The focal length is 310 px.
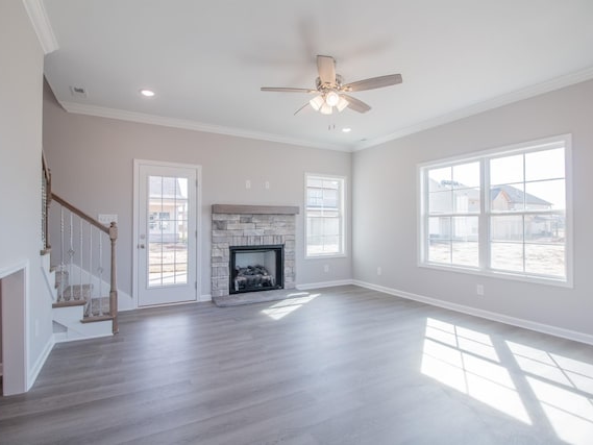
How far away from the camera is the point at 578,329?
138 inches

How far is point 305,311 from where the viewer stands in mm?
4559

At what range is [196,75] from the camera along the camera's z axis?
341cm

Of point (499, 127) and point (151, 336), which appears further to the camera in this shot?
point (499, 127)

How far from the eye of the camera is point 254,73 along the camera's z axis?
3370 mm

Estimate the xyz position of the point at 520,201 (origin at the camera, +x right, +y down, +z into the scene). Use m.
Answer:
(2.82, -0.26, 4.07)

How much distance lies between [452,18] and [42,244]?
4180 millimetres

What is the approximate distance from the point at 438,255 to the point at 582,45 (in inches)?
119

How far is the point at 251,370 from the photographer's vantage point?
274cm

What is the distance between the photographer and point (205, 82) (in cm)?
358

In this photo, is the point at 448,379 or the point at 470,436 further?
the point at 448,379

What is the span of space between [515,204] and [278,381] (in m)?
3.65

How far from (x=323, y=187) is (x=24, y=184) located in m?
4.89

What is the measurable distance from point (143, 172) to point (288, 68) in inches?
109

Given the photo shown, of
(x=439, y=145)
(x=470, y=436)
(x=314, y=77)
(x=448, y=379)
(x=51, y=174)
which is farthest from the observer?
(x=439, y=145)

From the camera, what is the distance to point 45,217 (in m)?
3.24

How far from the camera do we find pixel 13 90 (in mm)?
1989

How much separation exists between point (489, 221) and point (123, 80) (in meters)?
4.93

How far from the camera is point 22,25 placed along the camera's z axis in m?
2.15

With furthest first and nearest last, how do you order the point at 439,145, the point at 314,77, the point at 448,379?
the point at 439,145
the point at 314,77
the point at 448,379

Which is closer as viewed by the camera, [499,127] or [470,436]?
[470,436]

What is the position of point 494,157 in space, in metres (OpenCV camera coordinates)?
(2.64, -0.86, 4.30)

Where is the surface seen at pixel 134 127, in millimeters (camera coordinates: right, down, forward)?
(-2414, -1416, 4607)
